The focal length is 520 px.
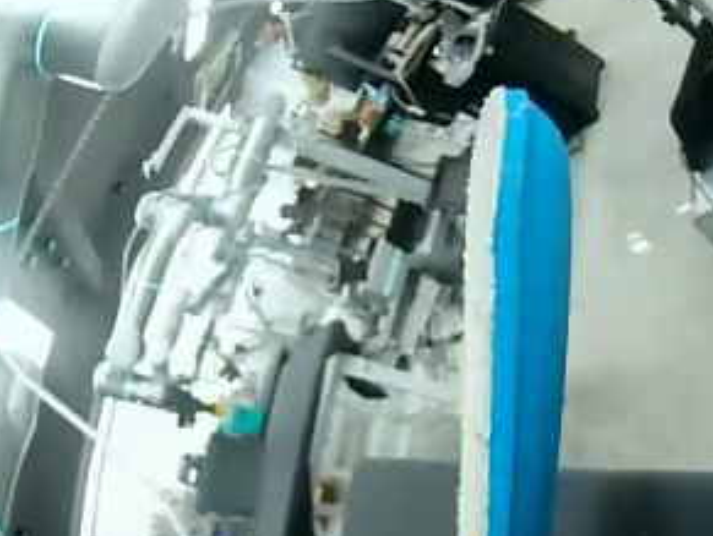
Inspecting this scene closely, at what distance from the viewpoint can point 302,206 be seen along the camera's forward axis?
4.03 meters

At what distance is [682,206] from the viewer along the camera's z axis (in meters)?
1.24

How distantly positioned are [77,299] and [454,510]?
5.05 meters

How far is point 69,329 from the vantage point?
4483 millimetres

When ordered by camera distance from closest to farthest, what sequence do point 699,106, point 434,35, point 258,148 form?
point 699,106 → point 258,148 → point 434,35

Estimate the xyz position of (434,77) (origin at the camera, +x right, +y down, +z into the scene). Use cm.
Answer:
(28.7, -84.9, 216.2)

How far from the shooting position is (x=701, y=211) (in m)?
0.77

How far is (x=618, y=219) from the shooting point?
151.4 centimetres

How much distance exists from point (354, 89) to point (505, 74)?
2.382ft

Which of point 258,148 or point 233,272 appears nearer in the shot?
point 258,148

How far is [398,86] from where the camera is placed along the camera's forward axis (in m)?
2.15

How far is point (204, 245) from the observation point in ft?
7.13

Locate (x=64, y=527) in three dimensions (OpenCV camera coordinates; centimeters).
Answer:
(-302.1, 214.1, 401.9)

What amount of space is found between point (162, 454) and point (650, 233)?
4.03m

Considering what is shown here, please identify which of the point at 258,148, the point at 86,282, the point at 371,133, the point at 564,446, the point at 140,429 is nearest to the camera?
the point at 564,446

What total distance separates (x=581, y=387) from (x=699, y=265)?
505 millimetres

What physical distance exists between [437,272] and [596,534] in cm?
221.3

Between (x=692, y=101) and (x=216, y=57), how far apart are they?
4.83m

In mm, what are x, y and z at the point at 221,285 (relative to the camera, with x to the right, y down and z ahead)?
(-617, 51, 2325)

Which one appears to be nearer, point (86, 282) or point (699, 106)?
point (699, 106)

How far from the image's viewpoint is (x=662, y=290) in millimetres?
1192

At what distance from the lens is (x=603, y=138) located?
1811mm

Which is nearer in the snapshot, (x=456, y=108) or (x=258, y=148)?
(x=258, y=148)
